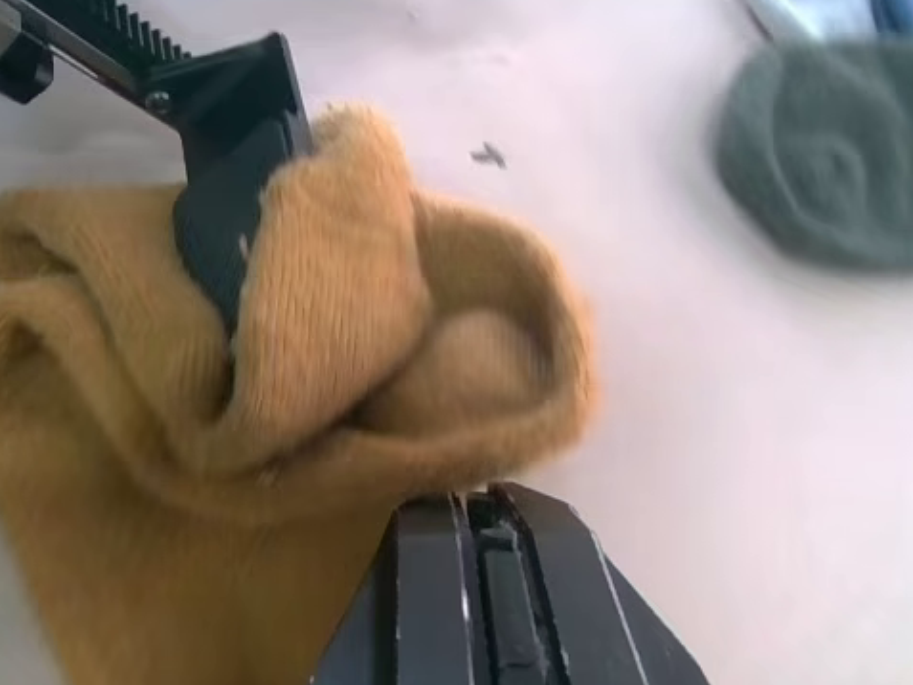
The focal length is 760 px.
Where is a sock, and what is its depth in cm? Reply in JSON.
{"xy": [255, 452], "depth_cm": 9.2}
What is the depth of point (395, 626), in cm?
6.5
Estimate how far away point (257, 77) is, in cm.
14.1
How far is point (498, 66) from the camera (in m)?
0.21
